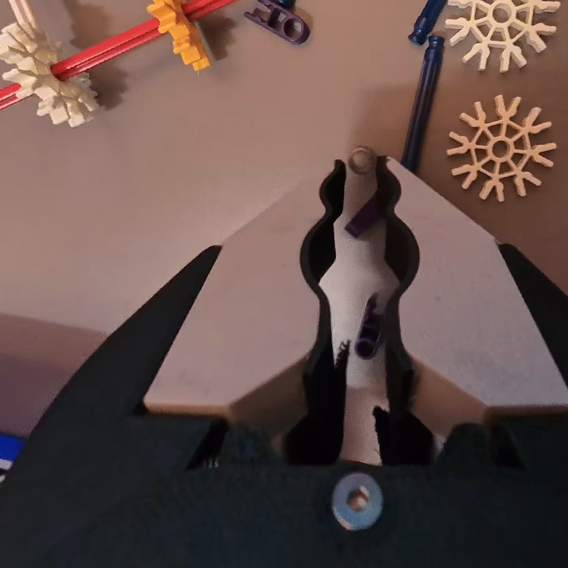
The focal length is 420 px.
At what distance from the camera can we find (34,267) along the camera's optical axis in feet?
0.72

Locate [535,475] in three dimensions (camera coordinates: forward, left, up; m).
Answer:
(0.055, -0.033, -0.024)

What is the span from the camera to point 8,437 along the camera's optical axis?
0.25 meters

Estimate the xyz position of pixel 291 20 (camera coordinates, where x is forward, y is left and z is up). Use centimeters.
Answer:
(14.3, -0.3, 9.7)

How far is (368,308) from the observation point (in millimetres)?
172

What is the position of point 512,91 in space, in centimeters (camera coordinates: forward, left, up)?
(13.0, -8.2, 6.9)

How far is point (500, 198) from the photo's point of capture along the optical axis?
14.0 cm

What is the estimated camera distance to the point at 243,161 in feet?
0.56

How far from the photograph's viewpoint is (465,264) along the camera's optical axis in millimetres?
84

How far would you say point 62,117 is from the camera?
162mm

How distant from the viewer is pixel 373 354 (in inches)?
6.88

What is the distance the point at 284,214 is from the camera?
0.346 feet

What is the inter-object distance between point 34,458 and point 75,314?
0.538 ft
